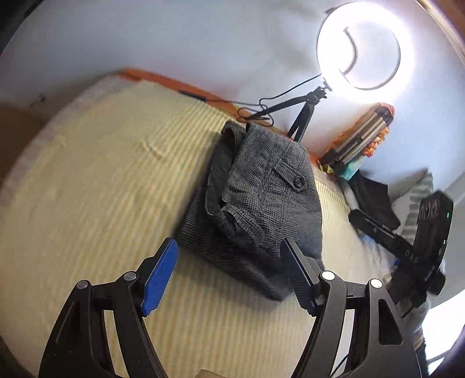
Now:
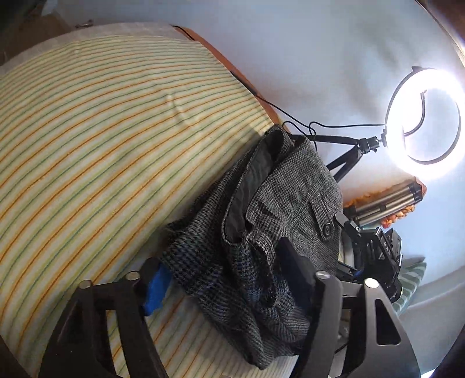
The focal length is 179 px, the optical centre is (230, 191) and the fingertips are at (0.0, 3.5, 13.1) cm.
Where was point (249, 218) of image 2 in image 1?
[224, 199]
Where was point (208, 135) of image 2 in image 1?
[182, 156]
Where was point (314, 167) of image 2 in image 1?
[266, 142]
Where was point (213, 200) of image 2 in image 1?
[196, 198]
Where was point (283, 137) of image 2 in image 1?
[233, 132]
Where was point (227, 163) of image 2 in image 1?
[201, 168]
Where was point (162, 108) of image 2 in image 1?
[144, 154]
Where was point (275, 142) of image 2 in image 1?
[229, 137]
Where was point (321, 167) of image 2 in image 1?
[273, 138]
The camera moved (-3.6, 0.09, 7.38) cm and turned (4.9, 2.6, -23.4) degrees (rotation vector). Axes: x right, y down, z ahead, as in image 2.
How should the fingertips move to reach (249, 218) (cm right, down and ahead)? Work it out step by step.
Match in image 1: (224, 199)
Lens distortion: small
Corrected for the turn = (224, 199) rotated by (-4.9, -2.6, 23.4) degrees = (210, 209)
Shift in x = 210 - 249 = -39 px
Pixels from centre = 210 - 230 = -20 px
Depth = (focal length * move right - pixels from centre * move ahead) / shift = (179 * (-3.6) - (-20) * 7.38) / (-39) = (-644.4 - (-147.6)) / (-39) = -496.8 / (-39) = 12.7 cm
Right of the camera = (x - centre x) * depth / focal length = (249 - 230) * 12.7 / 179 = 1.3 cm
Down from the camera = (y - centre y) * depth / focal length = (218 - 191) * 12.7 / 179 = 1.9 cm
From the fingertips = (right, down, depth) - fingertips = (1.3, 1.9, 12.7) - (0.0, 3.5, 13.1) = (1.3, -1.6, -0.4) cm
Between the fingers? maybe
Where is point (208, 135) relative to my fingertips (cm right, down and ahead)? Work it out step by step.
Match in image 1: (182, 156)
Lens distortion: small
Corrected for the turn = (182, 156) rotated by (-4.9, -2.6, 23.4) degrees = (189, 153)
Shift in x = 189 - 208 = -19 px
Pixels from centre = 189 - 230 = -41 px
Depth = (focal length * move right - pixels from centre * move ahead) / shift = (179 * (-3.6) - (-41) * 7.38) / (-19) = (-644.4 - (-302.58)) / (-19) = -341.82 / (-19) = 18.0 cm
Right of the camera ~ -2.3 cm
Down from the camera ~ -5.9 cm
From the fingertips = (right, down, depth) - fingertips = (-2.3, -5.9, 18.0) - (0.0, 3.5, 13.1) = (-2.3, -9.4, 4.9) cm
Between the fingers? no
